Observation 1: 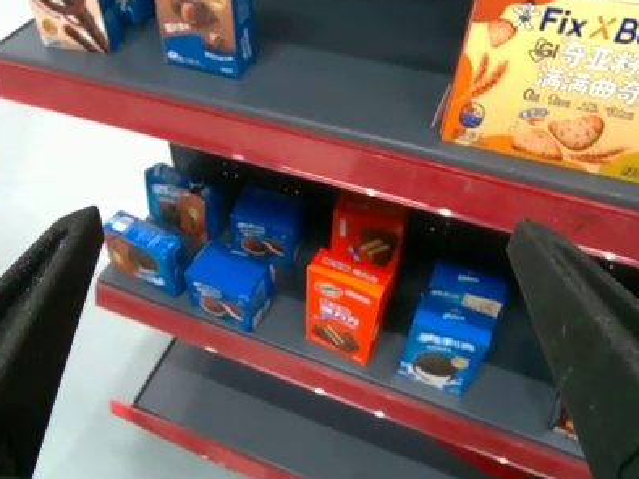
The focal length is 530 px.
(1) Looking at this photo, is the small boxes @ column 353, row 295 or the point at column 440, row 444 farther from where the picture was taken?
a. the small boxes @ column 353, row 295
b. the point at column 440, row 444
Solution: b
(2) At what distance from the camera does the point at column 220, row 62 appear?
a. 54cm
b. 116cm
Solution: a
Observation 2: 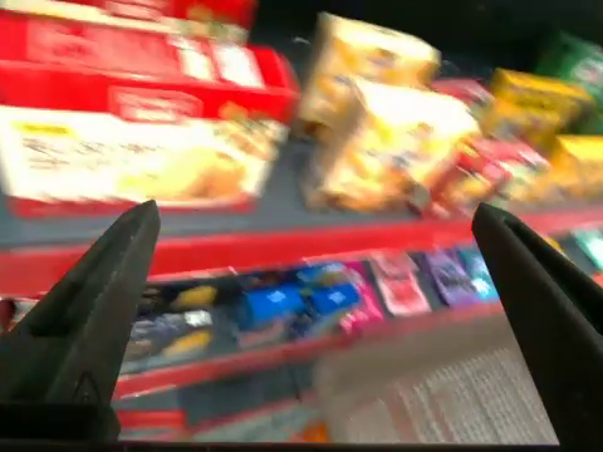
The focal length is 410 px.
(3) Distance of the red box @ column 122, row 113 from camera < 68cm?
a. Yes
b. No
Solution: a
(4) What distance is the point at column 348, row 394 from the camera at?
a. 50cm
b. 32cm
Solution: a
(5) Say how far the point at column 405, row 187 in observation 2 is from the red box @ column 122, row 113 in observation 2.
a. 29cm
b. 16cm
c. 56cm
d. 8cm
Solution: a
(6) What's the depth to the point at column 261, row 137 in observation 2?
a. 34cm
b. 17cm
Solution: a
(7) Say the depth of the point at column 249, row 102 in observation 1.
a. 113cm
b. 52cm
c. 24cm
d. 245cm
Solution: b
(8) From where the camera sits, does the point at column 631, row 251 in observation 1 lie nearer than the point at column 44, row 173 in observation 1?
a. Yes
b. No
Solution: a
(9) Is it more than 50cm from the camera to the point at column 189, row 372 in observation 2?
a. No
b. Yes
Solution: b
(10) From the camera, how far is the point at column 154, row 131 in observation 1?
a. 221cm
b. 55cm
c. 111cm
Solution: b
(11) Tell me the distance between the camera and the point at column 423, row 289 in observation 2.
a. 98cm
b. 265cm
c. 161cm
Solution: a
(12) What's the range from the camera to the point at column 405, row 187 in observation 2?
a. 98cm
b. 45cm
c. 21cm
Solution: b
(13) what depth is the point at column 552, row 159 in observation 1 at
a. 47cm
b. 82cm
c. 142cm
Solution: a
